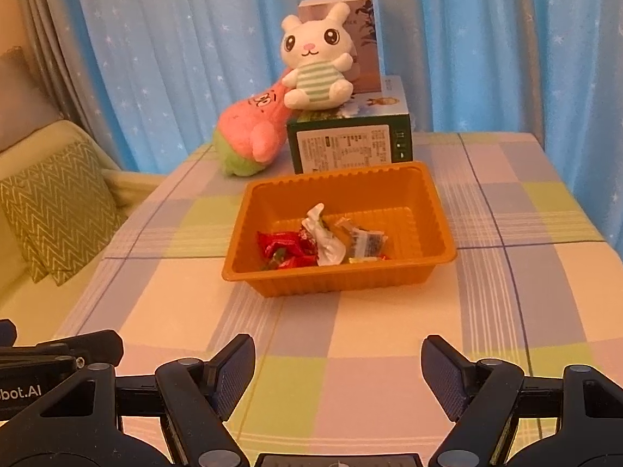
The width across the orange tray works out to 27 centimeters.
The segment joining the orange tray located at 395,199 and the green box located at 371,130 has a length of 12 centimeters.
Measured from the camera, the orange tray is 62 centimeters away.
